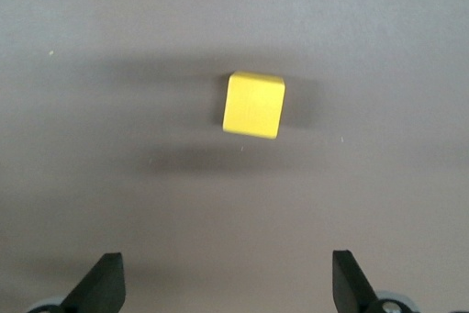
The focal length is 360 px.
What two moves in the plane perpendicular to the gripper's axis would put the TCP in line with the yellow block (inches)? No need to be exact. right by 1; up by 3
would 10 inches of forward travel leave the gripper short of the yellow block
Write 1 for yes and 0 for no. 0
